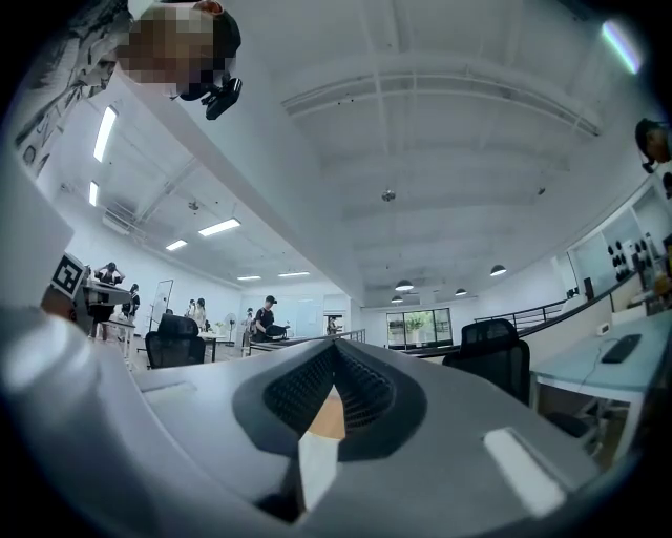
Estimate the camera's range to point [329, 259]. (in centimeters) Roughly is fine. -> Along the camera's viewing axis, point [329, 259] is 274 cm out.
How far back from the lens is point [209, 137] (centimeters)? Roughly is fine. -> In this image, the depth of point [209, 137] is roughly 66 cm.
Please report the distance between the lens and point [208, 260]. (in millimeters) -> Point [208, 260] sits 4730 mm from the camera.
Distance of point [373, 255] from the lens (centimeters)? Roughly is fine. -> Seen from the camera, point [373, 255] lies at a depth of 503 cm.
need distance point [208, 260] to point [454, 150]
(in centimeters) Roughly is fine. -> The distance from point [208, 260] to point [454, 150] is 721 cm.
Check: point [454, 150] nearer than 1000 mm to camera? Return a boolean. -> false
